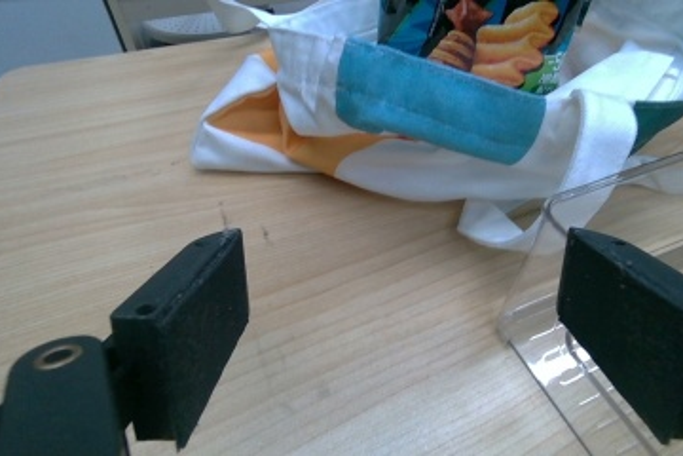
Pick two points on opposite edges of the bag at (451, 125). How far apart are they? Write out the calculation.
True span ~ 26.4 cm
Edge pixels: (200, 125), (666, 125)
Apparent span = 666 - 200 = 466 px
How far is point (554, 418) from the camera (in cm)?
17.5
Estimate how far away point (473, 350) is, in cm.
19.5
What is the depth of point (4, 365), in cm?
18.7
